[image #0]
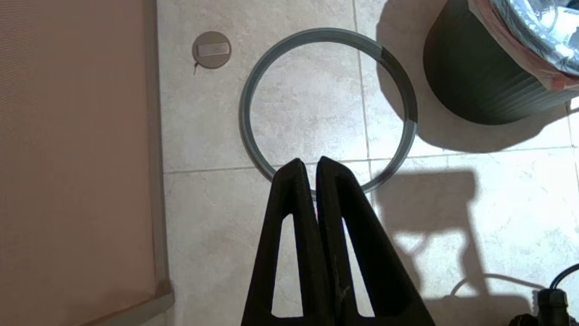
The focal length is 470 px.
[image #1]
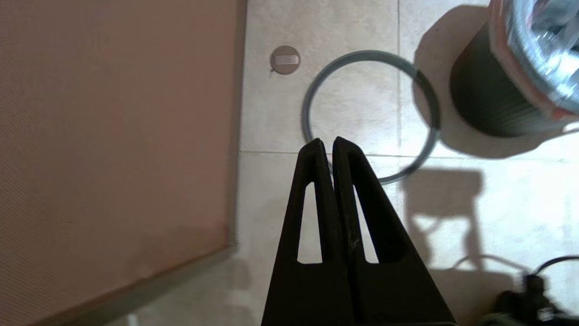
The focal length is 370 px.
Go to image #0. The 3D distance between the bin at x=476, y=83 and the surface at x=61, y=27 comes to 48.3 centimetres.
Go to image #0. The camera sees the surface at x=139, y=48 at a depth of 61.5 centimetres.
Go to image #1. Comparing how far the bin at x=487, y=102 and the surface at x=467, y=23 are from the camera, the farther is the surface at x=467, y=23.
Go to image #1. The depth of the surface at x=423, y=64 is 72.8 centimetres.
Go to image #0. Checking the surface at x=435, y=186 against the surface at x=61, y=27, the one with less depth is the surface at x=61, y=27.
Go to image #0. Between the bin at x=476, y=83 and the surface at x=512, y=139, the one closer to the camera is the bin at x=476, y=83.
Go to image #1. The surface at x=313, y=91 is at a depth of 71.9 centimetres.
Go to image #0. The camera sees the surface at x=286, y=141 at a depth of 69.9 centimetres.
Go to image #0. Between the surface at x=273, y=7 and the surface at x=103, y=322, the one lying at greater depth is the surface at x=273, y=7.
